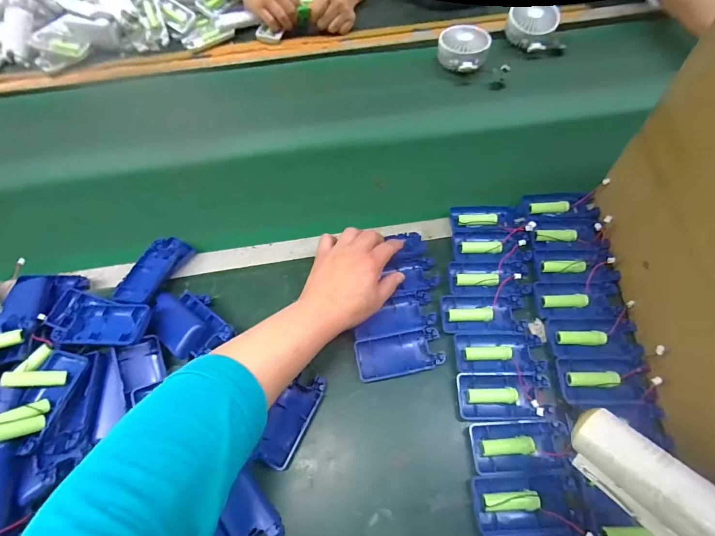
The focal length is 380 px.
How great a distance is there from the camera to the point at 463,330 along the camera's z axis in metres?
0.428

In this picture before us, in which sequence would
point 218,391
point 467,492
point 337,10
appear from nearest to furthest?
point 218,391, point 467,492, point 337,10

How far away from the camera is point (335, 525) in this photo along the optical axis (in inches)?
13.98

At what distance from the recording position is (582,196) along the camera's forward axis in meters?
0.498

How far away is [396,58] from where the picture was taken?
69.6cm

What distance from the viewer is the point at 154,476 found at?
243 millimetres

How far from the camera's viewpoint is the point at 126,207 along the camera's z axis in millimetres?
556

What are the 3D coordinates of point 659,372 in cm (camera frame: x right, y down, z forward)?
(30.3, 10.5, 38.3)

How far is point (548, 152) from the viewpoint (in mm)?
549

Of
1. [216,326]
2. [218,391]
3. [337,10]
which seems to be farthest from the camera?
[337,10]

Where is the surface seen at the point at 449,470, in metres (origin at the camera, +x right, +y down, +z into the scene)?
(0.090, 0.198, 0.371)

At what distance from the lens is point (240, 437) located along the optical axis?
11.58 inches

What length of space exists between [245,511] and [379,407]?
158 mm

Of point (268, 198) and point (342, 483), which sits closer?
point (342, 483)

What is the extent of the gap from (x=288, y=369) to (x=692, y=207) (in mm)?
395

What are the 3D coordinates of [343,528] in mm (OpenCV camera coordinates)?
(-13, 241, 353)

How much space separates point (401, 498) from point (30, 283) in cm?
49.9

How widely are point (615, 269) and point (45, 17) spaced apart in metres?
1.036

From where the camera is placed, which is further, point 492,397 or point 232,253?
point 232,253

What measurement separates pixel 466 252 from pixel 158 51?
27.31 inches

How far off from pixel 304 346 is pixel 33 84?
2.508ft

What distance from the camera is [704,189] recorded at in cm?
33.3

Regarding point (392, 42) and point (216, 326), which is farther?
point (392, 42)
